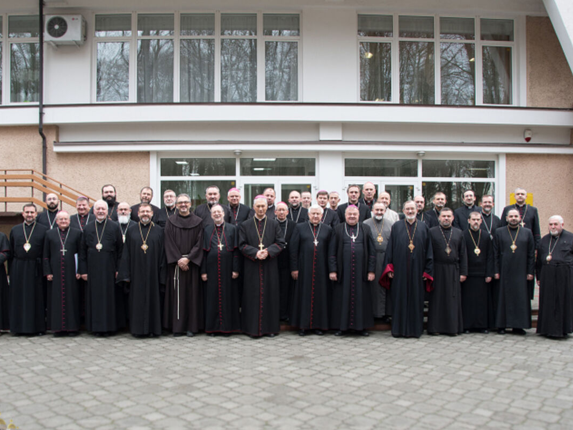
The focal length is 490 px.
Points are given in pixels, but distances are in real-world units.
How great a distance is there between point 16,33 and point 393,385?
1227 cm

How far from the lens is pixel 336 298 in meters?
6.93

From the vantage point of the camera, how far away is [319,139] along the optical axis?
37.8ft

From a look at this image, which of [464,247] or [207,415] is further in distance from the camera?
[464,247]

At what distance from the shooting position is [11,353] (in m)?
5.76

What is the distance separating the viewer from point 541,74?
12289mm

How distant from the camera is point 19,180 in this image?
11223 millimetres

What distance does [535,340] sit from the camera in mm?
6706

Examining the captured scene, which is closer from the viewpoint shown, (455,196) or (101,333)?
(101,333)

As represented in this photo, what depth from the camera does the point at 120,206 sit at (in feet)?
23.4

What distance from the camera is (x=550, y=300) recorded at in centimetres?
683

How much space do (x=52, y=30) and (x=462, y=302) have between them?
416 inches

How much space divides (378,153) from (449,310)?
563 centimetres

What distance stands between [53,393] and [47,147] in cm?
855

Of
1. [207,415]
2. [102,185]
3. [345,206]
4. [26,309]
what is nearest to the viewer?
[207,415]

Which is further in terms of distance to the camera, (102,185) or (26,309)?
(102,185)

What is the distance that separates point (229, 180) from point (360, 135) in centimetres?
329

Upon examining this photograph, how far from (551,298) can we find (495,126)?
6166 millimetres

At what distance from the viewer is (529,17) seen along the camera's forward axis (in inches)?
484

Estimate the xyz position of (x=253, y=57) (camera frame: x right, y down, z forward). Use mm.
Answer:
(-806, -3853, 12052)

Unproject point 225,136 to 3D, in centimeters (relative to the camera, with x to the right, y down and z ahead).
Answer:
(-143, -184, 1150)

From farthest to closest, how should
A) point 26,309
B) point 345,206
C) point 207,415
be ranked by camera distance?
point 345,206, point 26,309, point 207,415

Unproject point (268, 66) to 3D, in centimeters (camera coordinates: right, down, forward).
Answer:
(-44, -364, 1206)
